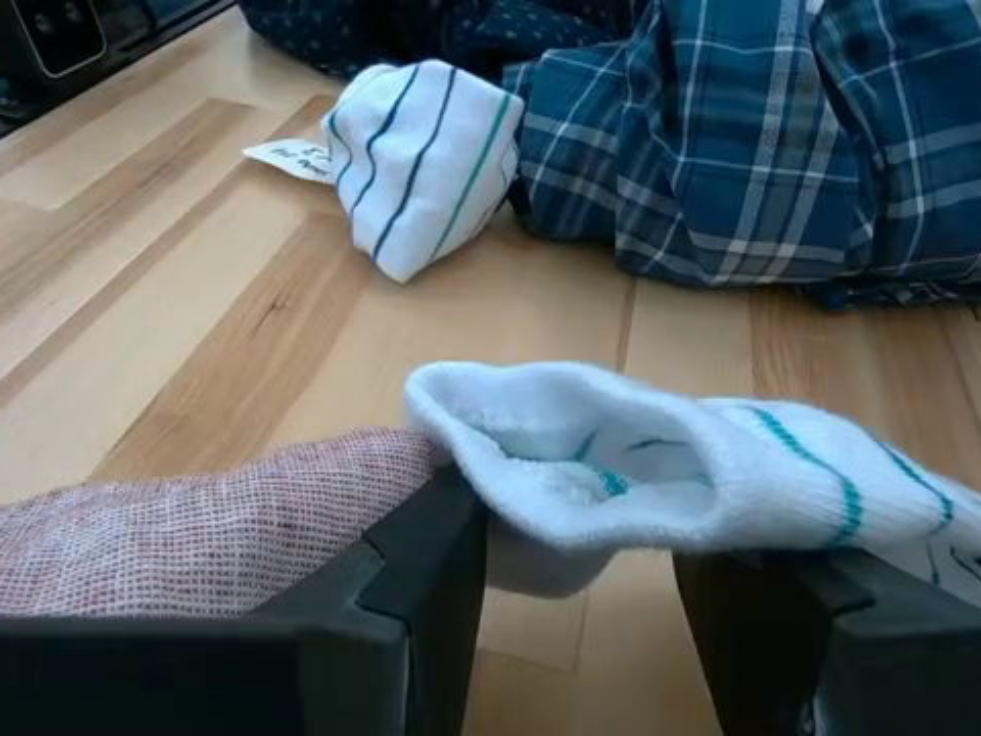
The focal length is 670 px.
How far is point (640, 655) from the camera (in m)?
0.156
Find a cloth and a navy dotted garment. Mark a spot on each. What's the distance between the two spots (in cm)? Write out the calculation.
Cloth: pixel (422, 123), depth ≈ 23.8 cm
Navy dotted garment: pixel (344, 33), depth ≈ 35.1 cm
Difference across the image ≈ 10.7 cm
Depth difference = 35.1 − 23.8 = 11.3 cm
Total distance = √(difference across the image² + depth difference²) = √(10.7² + 11.3²) = 15.6 cm
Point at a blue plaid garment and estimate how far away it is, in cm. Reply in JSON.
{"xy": [894, 146], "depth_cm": 21.4}
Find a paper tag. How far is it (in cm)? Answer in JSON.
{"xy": [293, 154], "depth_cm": 29.2}
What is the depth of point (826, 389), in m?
0.226
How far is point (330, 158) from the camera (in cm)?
26.4
